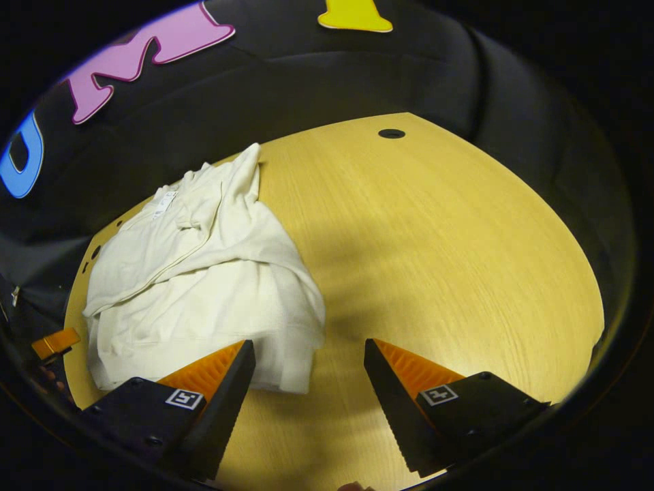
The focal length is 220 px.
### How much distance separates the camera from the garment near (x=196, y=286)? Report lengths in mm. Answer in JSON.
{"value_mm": 221}

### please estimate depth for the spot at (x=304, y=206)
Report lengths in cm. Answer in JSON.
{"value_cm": 29.1}

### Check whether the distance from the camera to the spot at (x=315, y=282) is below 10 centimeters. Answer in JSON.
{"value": false}

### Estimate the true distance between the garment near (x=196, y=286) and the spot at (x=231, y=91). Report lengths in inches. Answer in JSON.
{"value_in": 16.0}

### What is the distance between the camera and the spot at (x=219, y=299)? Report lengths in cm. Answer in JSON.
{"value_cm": 21.2}

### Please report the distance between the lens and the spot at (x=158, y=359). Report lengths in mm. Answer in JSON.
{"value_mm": 160}

